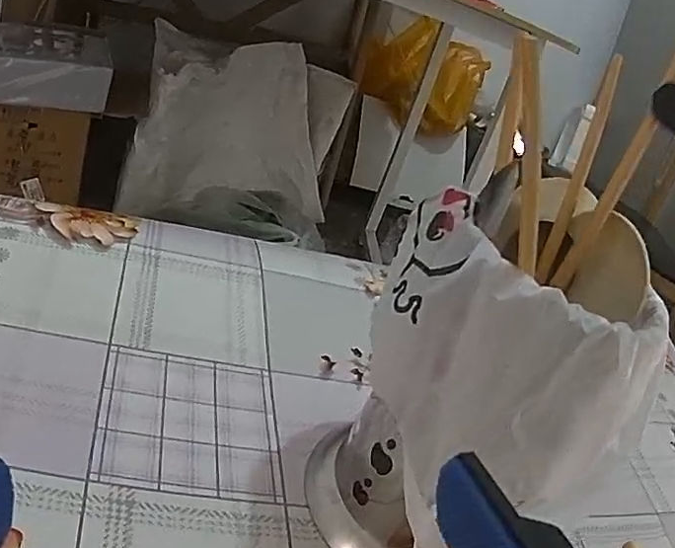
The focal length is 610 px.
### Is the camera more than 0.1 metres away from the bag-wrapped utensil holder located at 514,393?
yes

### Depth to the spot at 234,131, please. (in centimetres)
about 139.0 centimetres

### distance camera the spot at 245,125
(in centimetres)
about 140.1 centimetres

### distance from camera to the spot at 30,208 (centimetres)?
about 40.1 centimetres

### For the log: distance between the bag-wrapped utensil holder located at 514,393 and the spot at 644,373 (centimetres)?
about 5.6 centimetres

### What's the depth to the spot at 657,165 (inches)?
about 71.8 inches

